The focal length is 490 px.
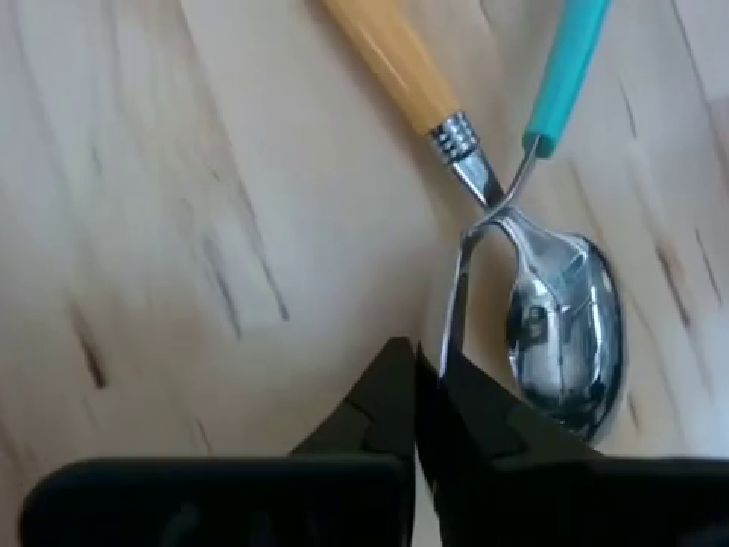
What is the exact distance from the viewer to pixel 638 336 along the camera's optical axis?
0.148 meters

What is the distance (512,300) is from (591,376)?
0.028m

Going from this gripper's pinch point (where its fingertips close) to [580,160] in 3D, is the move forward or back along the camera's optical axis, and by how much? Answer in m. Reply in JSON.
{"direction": "forward", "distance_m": 0.040}

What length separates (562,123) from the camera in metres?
0.124

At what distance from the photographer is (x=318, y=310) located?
110 mm

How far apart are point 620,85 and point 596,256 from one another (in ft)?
0.232

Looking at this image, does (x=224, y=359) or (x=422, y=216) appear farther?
(x=422, y=216)

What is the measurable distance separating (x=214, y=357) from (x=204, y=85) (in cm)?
5.9

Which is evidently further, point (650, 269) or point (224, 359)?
point (650, 269)

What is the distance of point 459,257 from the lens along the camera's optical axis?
0.390 feet

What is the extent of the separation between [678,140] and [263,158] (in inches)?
5.72

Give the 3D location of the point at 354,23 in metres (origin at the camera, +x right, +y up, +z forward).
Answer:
(-0.002, 0.059, 0.115)

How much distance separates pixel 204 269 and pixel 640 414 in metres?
0.129

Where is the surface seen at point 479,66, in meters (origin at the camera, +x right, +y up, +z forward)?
(0.032, 0.058, 0.138)

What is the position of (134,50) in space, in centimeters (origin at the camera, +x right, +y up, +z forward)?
(-4.8, 4.6, 10.2)

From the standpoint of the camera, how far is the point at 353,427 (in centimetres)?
6.6

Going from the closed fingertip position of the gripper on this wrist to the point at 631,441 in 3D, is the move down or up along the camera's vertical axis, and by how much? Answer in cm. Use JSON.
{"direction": "down", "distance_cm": 2.9}

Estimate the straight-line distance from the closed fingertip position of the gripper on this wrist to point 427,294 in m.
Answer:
0.019

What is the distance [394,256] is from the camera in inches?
4.69

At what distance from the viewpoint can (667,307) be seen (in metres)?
0.155

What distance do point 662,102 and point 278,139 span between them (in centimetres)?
13.8

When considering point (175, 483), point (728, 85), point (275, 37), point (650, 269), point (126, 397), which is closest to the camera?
point (175, 483)

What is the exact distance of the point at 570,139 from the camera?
149mm

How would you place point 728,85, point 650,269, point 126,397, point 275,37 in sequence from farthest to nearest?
point 728,85 → point 650,269 → point 275,37 → point 126,397

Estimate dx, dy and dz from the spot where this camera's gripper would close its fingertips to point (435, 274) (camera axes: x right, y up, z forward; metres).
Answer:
(0.006, 0.019, 0.013)

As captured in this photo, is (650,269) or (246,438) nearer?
(246,438)

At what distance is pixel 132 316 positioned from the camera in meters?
0.095
